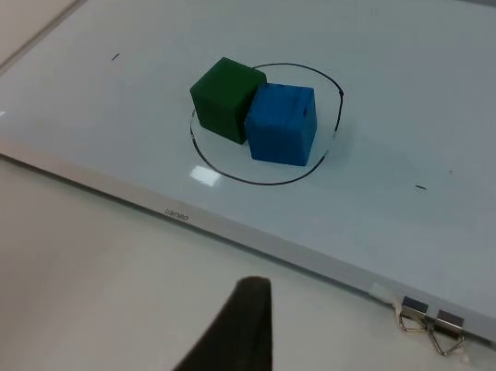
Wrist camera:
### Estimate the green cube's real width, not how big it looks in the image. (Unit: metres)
0.054 m

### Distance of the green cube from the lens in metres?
0.483 m

